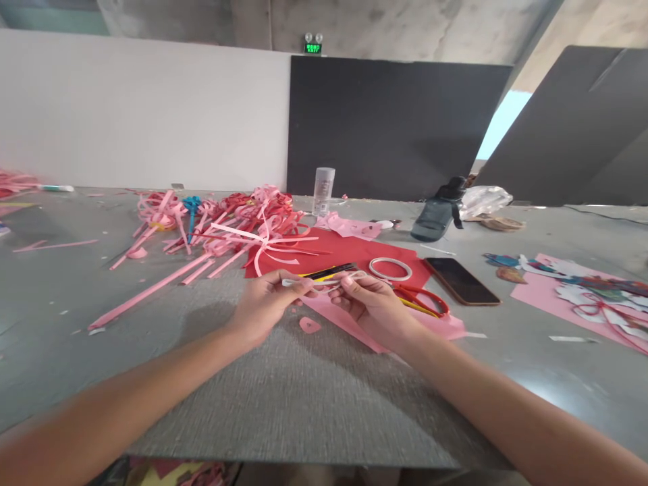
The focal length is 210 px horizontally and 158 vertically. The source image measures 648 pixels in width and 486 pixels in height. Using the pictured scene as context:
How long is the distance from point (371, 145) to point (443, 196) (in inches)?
28.50

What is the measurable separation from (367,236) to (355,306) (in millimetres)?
358

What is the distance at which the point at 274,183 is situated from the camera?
0.90 meters

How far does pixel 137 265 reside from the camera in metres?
0.43

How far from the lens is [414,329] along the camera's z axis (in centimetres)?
26.3

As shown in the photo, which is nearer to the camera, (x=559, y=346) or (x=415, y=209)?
(x=559, y=346)

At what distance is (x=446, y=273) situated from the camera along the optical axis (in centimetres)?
50.3

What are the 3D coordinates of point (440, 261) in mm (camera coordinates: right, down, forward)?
(281, 59, 545)

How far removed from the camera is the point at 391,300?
289 mm

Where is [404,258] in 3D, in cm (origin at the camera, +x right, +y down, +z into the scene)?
(19.5, 5.1, 53.7)

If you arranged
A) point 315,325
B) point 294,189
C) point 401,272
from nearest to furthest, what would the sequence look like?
point 315,325 < point 401,272 < point 294,189

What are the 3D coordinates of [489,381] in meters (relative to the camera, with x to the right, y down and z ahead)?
(0.169, 0.189, 0.232)

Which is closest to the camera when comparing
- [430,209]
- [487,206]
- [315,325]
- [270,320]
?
[270,320]

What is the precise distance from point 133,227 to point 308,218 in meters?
0.53

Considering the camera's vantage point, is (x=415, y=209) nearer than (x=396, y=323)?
No

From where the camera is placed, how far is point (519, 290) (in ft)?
1.59

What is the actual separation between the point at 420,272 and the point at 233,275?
1.339ft

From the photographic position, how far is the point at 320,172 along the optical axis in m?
0.64

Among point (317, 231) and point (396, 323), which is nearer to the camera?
point (396, 323)

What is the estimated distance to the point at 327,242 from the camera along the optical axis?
1.893 ft

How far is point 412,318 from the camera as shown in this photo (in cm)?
27.0

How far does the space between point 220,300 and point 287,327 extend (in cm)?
14.1

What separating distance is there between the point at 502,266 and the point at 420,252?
19.9 centimetres
